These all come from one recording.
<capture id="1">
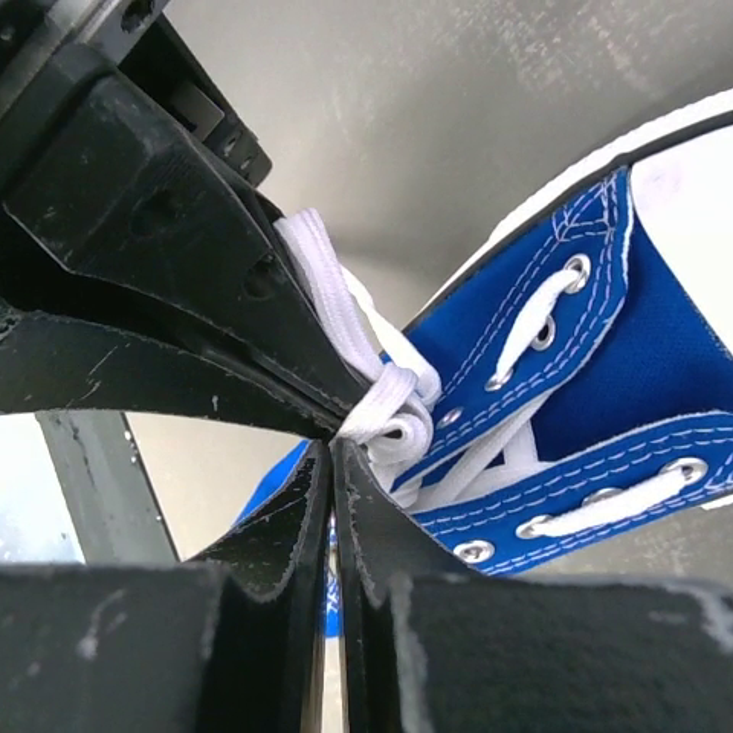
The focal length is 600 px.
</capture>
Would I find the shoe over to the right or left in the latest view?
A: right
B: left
A
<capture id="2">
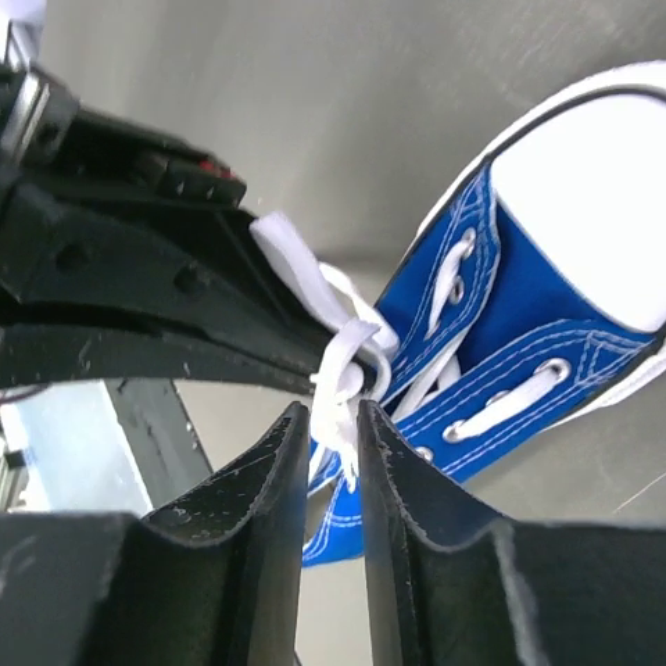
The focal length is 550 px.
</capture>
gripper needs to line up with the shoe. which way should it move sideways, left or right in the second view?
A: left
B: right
B
